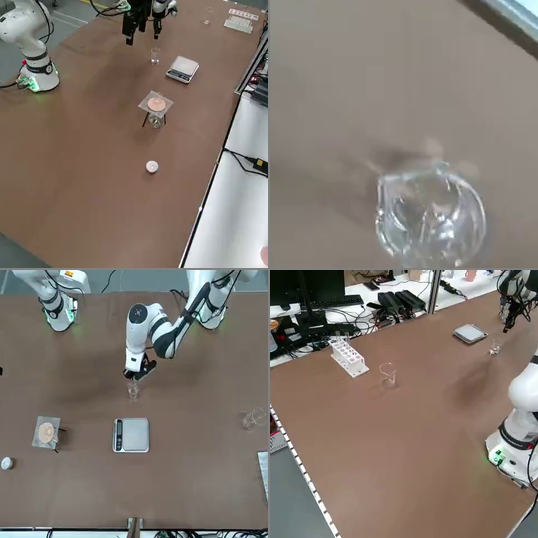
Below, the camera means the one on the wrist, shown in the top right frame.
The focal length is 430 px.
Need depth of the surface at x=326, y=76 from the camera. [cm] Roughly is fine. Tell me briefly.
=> Maybe 29cm.
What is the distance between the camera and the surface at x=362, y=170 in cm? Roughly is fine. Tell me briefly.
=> Close to 30cm.
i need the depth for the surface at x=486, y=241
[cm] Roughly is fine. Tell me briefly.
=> Roughly 30cm from the viewpoint.
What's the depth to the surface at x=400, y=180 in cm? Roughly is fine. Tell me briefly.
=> 29cm or so.
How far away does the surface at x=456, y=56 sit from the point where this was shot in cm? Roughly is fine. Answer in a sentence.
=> The camera is 29cm from the surface at x=456, y=56.
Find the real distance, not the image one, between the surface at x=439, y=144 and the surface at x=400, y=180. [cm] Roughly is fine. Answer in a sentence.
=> That's roughly 4cm.
